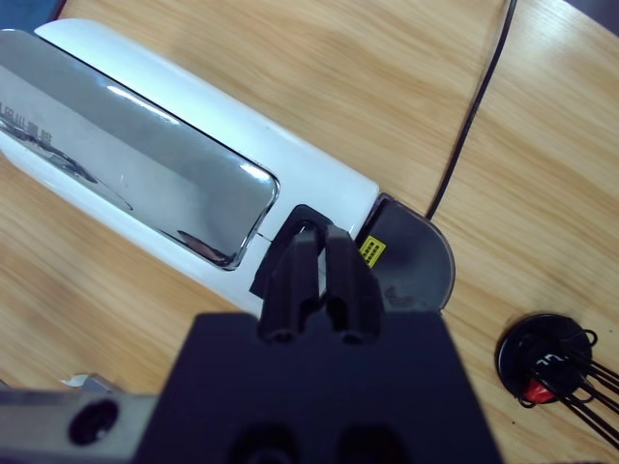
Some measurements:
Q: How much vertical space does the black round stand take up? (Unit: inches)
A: 0.6 inches
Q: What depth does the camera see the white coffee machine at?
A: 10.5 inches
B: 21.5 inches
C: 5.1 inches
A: C
